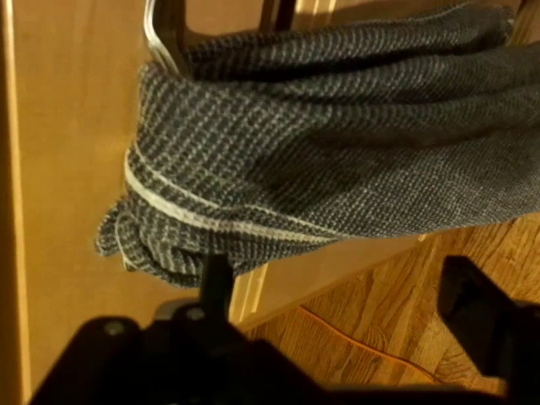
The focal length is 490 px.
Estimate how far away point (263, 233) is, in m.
0.212
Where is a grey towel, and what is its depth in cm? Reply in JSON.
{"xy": [373, 129], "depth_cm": 21.0}
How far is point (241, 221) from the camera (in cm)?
19.9
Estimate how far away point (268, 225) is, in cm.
21.1
